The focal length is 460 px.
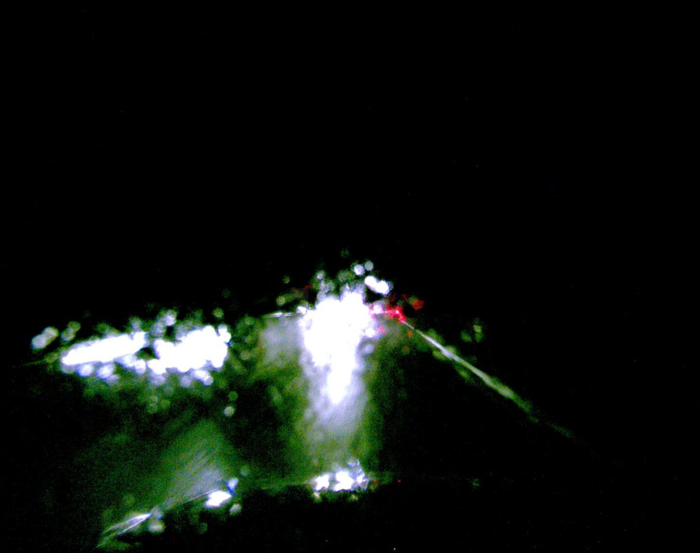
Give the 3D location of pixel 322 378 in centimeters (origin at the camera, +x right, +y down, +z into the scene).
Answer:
(-55, 205, 929)

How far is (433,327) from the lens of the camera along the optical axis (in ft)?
68.2

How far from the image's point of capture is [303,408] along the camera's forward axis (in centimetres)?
671

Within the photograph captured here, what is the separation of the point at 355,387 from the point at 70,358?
653cm

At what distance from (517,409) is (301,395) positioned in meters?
3.38

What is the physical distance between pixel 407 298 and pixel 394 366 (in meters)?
16.7

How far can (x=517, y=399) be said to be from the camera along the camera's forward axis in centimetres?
666

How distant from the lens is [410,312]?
27.2 metres

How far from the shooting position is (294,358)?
12.5 metres

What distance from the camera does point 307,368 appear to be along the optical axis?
10613 mm

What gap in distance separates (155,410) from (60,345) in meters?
3.93

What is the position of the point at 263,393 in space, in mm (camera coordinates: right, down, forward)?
(-1471, 1954, 7766)

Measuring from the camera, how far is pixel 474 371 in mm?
9726

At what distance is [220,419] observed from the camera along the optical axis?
19.9 feet

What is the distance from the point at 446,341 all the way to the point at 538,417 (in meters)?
9.49

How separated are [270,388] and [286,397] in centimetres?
63

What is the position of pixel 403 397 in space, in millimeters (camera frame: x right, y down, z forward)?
(851, 1896, 7132)

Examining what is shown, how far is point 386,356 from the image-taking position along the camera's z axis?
1263 centimetres
